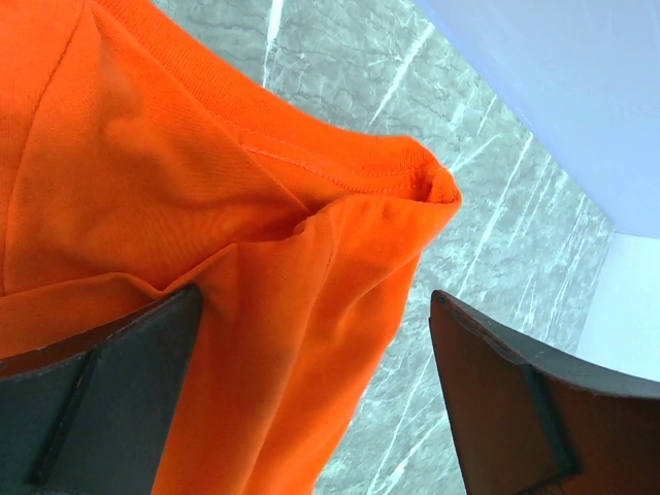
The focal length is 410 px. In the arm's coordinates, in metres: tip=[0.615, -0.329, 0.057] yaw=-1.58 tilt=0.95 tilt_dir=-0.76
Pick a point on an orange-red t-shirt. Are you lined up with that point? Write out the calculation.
Orange-red t-shirt: pixel (155, 155)
Going straight down, the gripper lands at: (296, 291)
Gap right in the picture ≈ -0.042 m
Gap up in the picture ≈ 0.051 m
Picture right, in the arm's axes = (cos(yaw), sin(yaw)) = (cos(-1.58), sin(-1.58)) = (-0.009, -1.000)
Picture up, in the arm's axes = (-sin(yaw), cos(yaw)) = (1.000, -0.009)
Move = gap right * picture right + gap up * picture up = -0.042 * (-0.009, -1.000) + 0.051 * (1.000, -0.009) = (0.051, 0.042) m
Goal = tip + move = (0.615, -0.329) + (0.051, 0.042) = (0.666, -0.287) m
Length of the move = sqrt(0.051^2 + 0.042^2) = 0.066 m
Lined up (within 0.02 m)? 0.066 >= 0.02, so no
